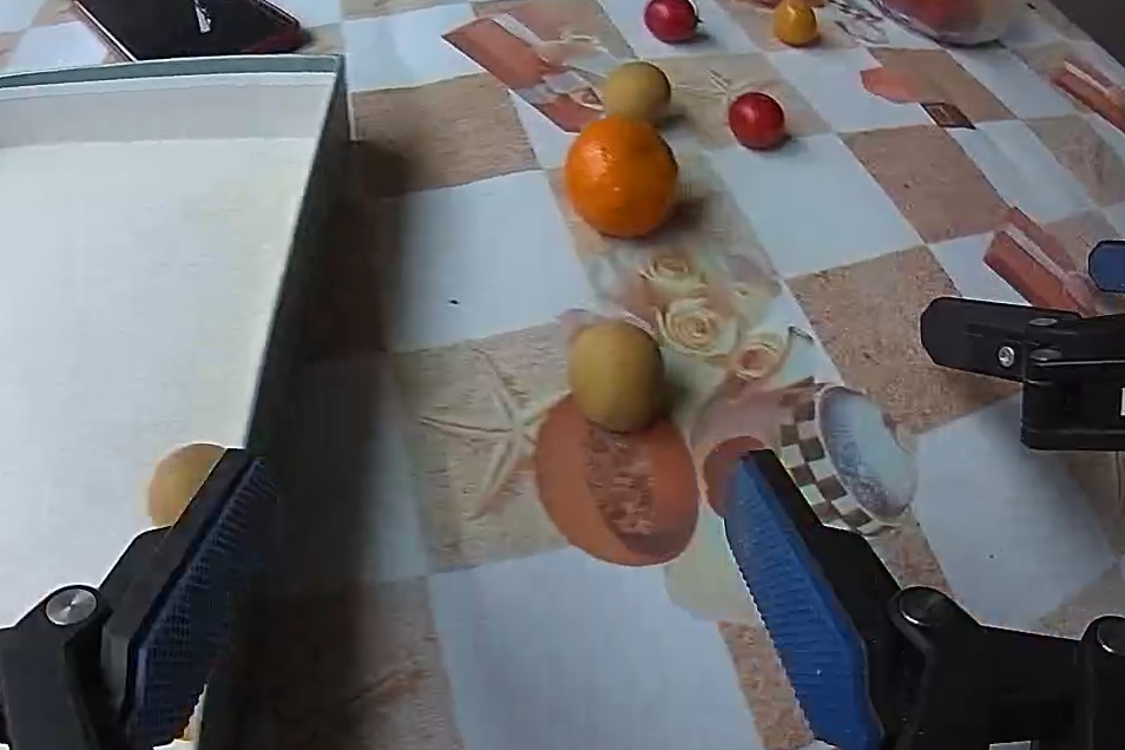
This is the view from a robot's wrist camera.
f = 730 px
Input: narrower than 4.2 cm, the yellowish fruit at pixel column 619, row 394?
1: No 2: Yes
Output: 2
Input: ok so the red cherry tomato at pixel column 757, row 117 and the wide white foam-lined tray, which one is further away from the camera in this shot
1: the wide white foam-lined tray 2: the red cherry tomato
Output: 2
